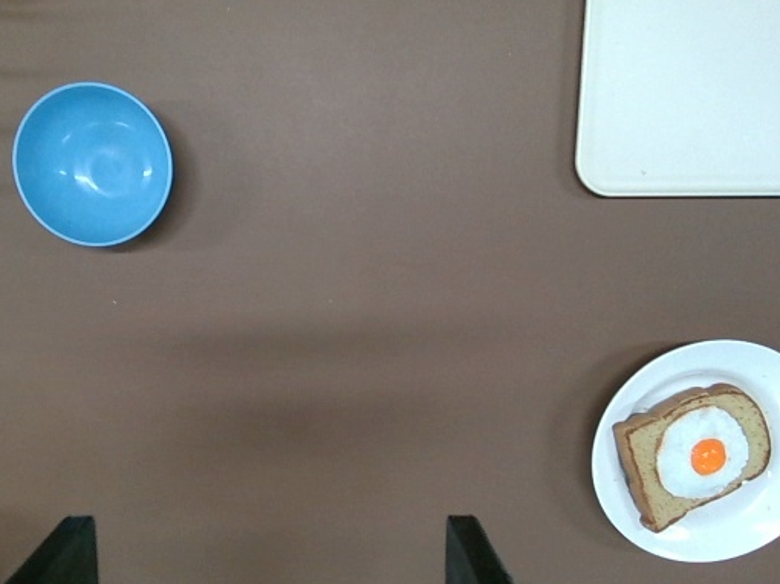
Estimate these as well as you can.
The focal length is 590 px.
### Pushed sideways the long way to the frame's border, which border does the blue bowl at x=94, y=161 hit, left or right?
Right

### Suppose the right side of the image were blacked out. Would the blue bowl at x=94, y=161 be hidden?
No

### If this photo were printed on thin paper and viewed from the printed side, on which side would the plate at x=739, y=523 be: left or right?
Right

